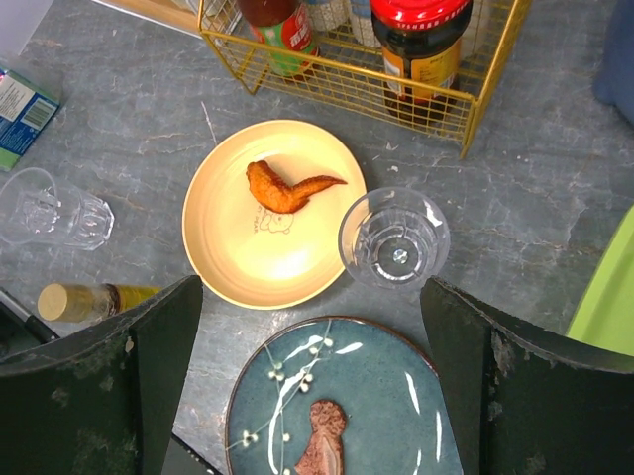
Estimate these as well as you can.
<question>In which direction, right or left, would the red-lidded jar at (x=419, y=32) travel across the frame if it were brought toward the middle?</question>
<answer>Left</answer>
<question>If sunlight bounced off a mirror at the bottle at (x=62, y=302) and landed on the red-lidded jar, which way in the frame would the reflected light travel, left or right?</question>
<answer>Right</answer>
<question>Would the bottle at (x=62, y=302) have to move leftward in the picture to reach its centre?</question>
<answer>No</answer>
